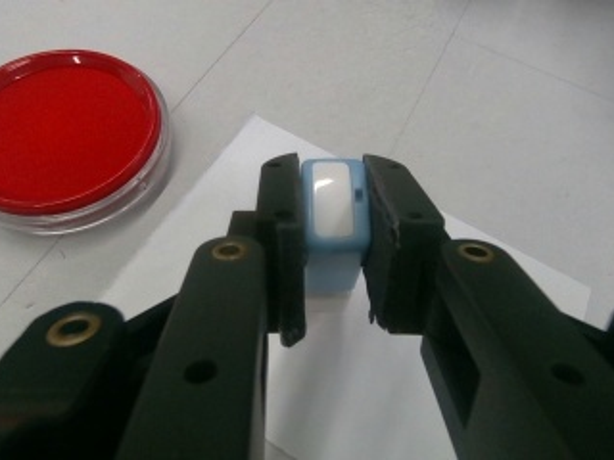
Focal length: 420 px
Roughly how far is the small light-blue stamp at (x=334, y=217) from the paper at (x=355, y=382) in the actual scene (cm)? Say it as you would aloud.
six centimetres
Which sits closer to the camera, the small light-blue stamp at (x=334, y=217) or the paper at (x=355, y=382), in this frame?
the small light-blue stamp
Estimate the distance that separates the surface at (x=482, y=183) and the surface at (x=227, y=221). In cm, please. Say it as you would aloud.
eleven centimetres
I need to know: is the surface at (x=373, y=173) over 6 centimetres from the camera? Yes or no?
yes
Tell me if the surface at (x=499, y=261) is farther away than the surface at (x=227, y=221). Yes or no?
no
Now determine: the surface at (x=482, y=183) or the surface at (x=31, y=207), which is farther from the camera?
the surface at (x=482, y=183)
